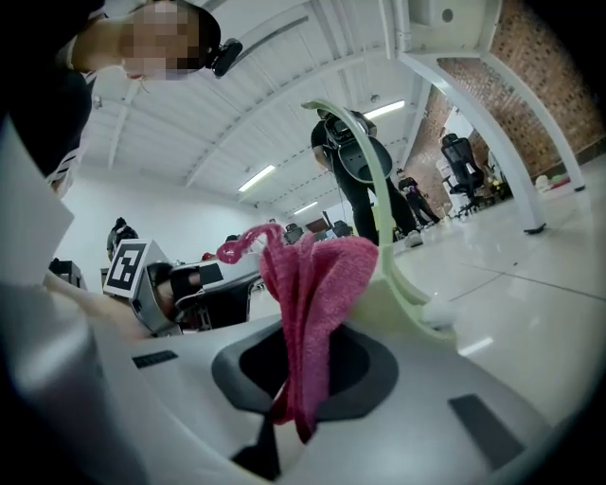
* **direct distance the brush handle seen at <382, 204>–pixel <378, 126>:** 4.61 meters
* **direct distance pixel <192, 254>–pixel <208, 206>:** 1.43 meters
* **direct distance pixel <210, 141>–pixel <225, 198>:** 2.00 meters
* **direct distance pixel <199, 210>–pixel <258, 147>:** 2.15 meters
